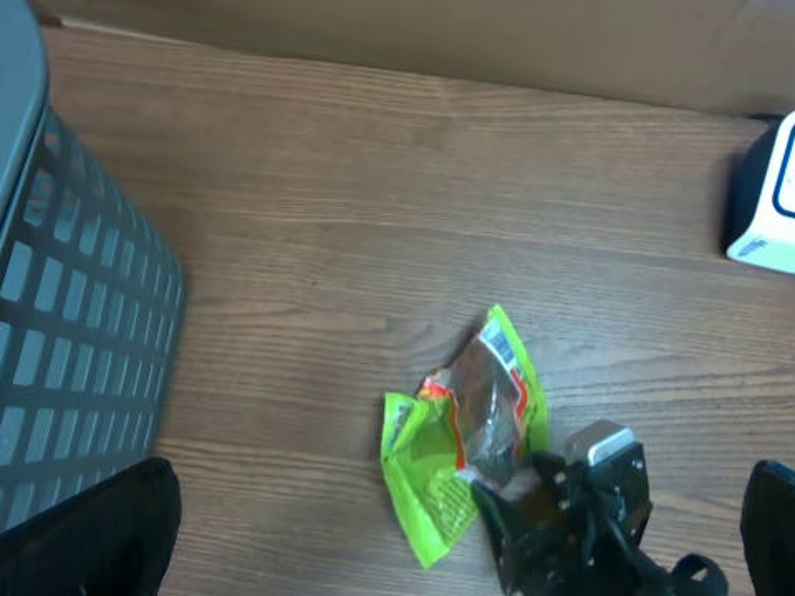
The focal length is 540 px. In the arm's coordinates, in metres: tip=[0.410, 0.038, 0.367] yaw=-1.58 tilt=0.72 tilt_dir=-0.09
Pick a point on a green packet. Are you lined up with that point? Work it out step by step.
Green packet: at (464, 431)
Where the gripper would land if it went straight down: (420, 455)
Offset right in the image: about 0.033 m
Offset up in the image: about 0.018 m
Image right, in the arm's axes = (cos(yaw), sin(yaw)) = (cos(-1.58), sin(-1.58)) = (-0.009, -1.000)
Image up, in the arm's axes = (-sin(yaw), cos(yaw)) = (1.000, -0.009)
Move = offset right * image right + offset up * image up = 0.033 * (-0.009, -1.000) + 0.018 * (1.000, -0.009) = (0.018, -0.033) m
Goal = tip + move = (0.410, 0.038) + (0.018, -0.033) = (0.428, 0.005) m
Length of the move = sqrt(0.018^2 + (-0.033)^2) = 0.038 m
Lined up (within 0.02 m)? 0.038 >= 0.02, so no
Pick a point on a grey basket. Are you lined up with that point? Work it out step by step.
Grey basket: at (52, 275)
Where the gripper would land if it went straight down: (420, 455)
Offset right in the image: about -0.195 m
Offset up in the image: about 0.089 m
Image right, in the arm's axes = (cos(yaw), sin(yaw)) = (cos(-1.58), sin(-1.58)) = (-0.009, -1.000)
Image up, in the arm's axes = (-sin(yaw), cos(yaw)) = (1.000, -0.009)
Move = offset right * image right + offset up * image up = -0.195 * (-0.009, -1.000) + 0.089 * (1.000, -0.009) = (0.091, 0.194) m
Goal = tip + move = (0.410, 0.038) + (0.091, 0.194) = (0.501, 0.232) m
Length of the move = sqrt(0.091^2 + 0.194^2) = 0.214 m
Lined up (within 0.02 m)? 0.214 >= 0.02, so no
